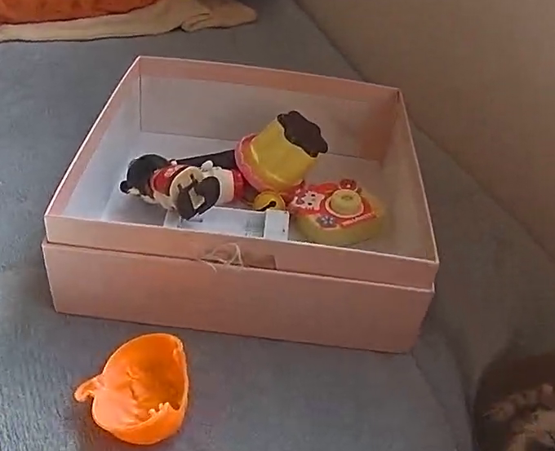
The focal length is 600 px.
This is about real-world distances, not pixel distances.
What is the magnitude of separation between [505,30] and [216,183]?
241 millimetres

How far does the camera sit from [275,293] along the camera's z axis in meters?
0.303

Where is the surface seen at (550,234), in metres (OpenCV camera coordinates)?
(0.189, 0.002, 0.395)

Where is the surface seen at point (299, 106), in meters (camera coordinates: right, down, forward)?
(0.017, -0.089, 0.450)

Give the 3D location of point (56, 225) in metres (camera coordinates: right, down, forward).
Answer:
(-0.108, -0.002, 0.288)

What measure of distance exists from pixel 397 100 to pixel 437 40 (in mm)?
94

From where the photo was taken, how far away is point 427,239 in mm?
310

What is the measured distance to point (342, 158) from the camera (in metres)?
0.471

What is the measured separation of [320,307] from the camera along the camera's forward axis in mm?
307

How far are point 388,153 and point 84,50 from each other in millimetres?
328

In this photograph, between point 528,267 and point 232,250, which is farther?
point 528,267

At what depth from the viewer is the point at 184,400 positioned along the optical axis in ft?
0.877

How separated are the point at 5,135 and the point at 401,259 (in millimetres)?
329

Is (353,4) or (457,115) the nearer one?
(457,115)

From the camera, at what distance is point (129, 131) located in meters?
0.435

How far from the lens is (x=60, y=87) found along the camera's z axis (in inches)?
20.25

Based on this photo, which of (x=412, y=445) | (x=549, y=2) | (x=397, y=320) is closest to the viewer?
(x=412, y=445)

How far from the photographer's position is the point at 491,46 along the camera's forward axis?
1.405 feet

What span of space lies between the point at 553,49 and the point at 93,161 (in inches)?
12.14

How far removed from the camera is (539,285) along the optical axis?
0.372m

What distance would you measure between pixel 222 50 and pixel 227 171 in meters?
0.257

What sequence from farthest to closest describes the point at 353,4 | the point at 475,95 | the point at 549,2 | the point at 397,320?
the point at 353,4 > the point at 475,95 > the point at 549,2 > the point at 397,320

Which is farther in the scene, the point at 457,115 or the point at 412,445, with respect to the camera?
the point at 457,115
